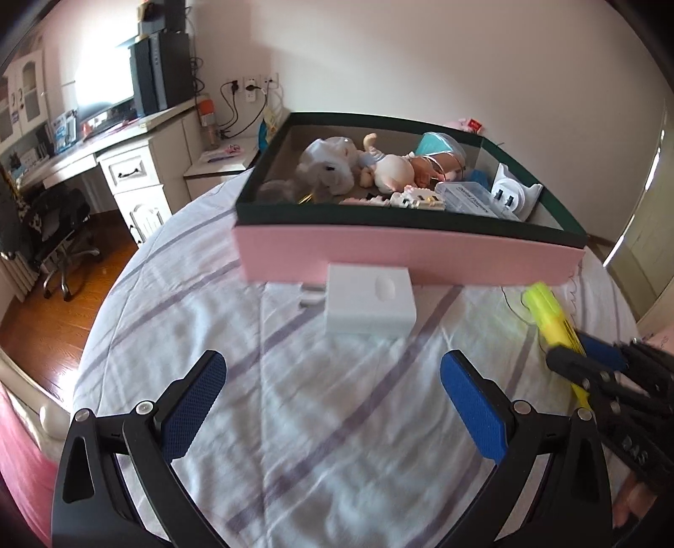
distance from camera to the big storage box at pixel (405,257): 0.15 meters.
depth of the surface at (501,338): 0.14 meters.
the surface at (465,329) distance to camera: 0.15 meters.
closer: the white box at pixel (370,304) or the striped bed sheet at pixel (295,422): The striped bed sheet.
